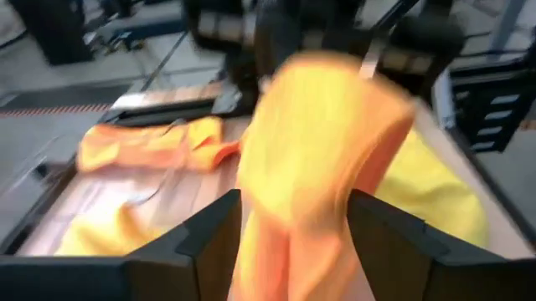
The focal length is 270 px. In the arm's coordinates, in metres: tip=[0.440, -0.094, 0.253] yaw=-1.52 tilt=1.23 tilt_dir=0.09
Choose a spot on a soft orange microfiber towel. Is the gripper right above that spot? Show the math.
Soft orange microfiber towel: at (330, 125)
Where the gripper would land: (295, 200)
Offset right in the picture: about 0.016 m
Offset up in the picture: about 0.016 m
Picture right, in the arm's axes = (cos(yaw), sin(yaw)) = (cos(-1.52), sin(-1.52)) = (0.051, -0.999)
Picture up, in the arm's axes = (-sin(yaw), cos(yaw)) = (0.999, 0.051)
Move = offset right * picture right + offset up * picture up = 0.016 * (0.051, -0.999) + 0.016 * (0.999, 0.051) = (0.017, -0.015) m
Goal = tip + move = (0.440, -0.094) + (0.017, -0.015) = (0.457, -0.109) m
Distance to move = sqrt(0.017^2 + (-0.015)^2) = 0.023 m
Lined up (within 0.02 m)? 0.023 >= 0.02, so no
